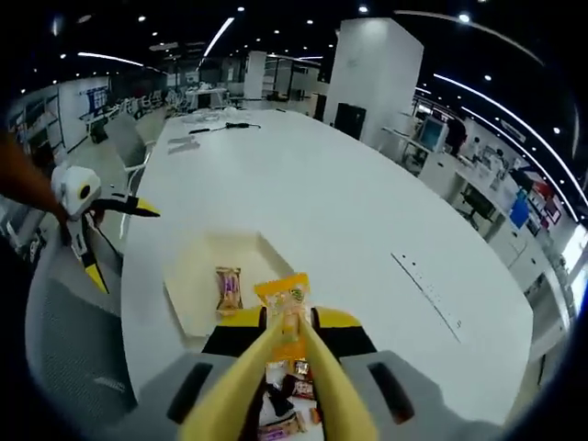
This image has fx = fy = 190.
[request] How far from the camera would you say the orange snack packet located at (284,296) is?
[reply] 5.2 in.
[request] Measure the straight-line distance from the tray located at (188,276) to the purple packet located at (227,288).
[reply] 3.3 in.
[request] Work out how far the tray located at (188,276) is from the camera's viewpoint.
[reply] 11.7 in.
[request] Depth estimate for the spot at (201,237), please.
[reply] 13.3 in.
